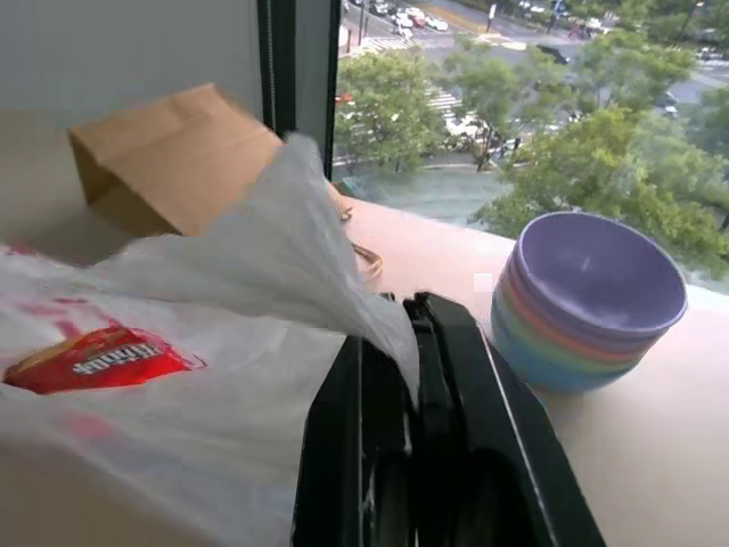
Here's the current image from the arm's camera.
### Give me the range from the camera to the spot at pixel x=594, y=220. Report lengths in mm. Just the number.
372

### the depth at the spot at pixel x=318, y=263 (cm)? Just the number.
8.0

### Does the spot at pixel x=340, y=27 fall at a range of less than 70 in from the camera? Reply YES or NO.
YES

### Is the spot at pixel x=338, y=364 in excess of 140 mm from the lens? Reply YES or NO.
NO

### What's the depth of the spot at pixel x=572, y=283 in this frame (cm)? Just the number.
37.5

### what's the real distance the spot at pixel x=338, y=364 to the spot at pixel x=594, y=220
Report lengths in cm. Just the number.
36.7

